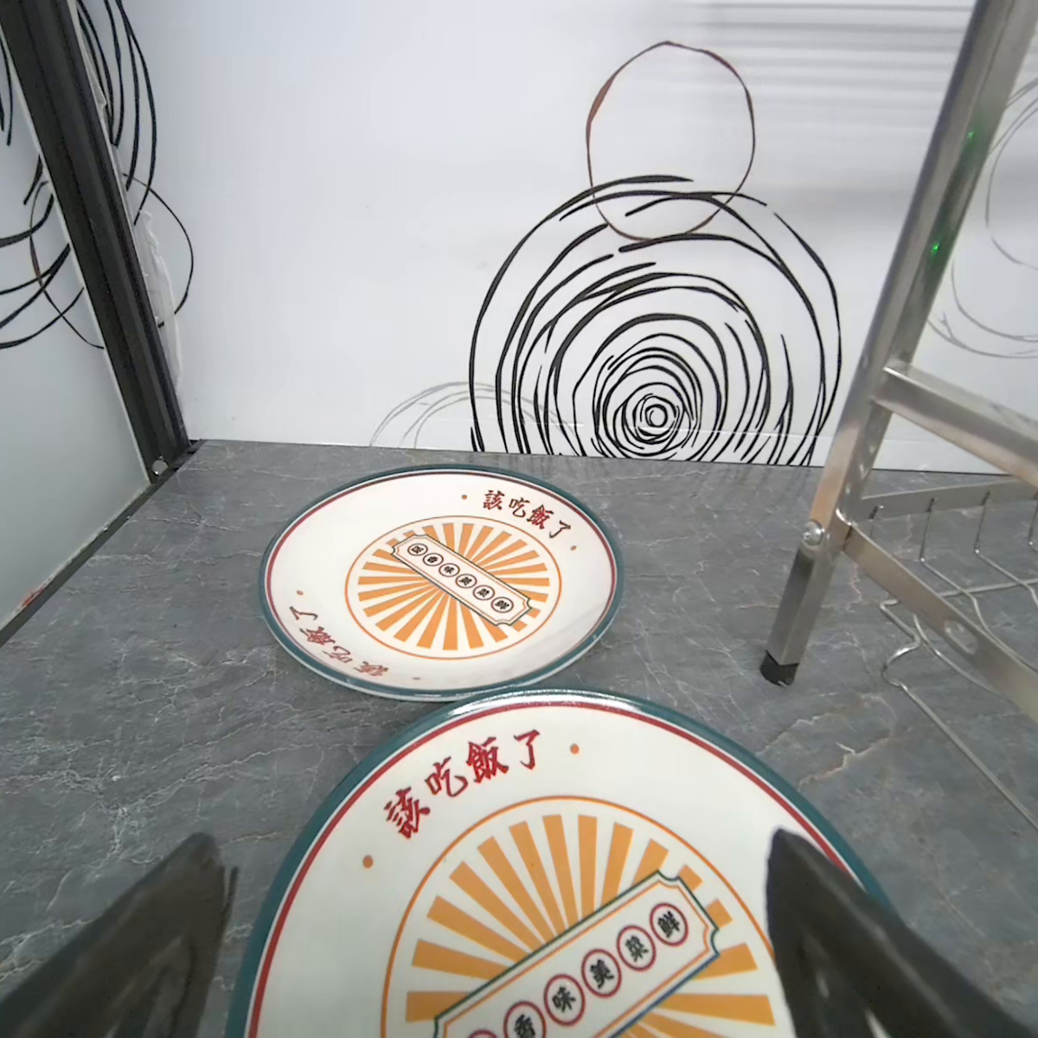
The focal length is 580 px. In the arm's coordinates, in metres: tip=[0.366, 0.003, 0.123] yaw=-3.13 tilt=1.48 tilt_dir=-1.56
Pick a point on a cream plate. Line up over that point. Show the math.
Cream plate: pixel (443, 578)
Where the gripper would land: below the picture
Error right in the picture ~ -0.027 m
Error up in the picture ~ 0.220 m
Picture right, in the arm's axes = (cos(yaw), sin(yaw)) = (cos(-3.13), sin(-3.13)) = (-1.000, -0.012)
Picture up, in the arm's axes = (-sin(yaw), cos(yaw)) = (0.012, -1.000)
Move = error right * picture right + error up * picture up = -0.027 * (-1.000, -0.012) + 0.220 * (0.012, -1.000) = (0.030, -0.220) m
Goal = tip + move = (0.366, 0.003) + (0.030, -0.220) = (0.396, -0.217) m
Distance to move = sqrt(0.030**2 + (-0.220)**2) = 0.222 m
Lined up to begin with (within 0.02 m)? 0.222 >= 0.02, so no
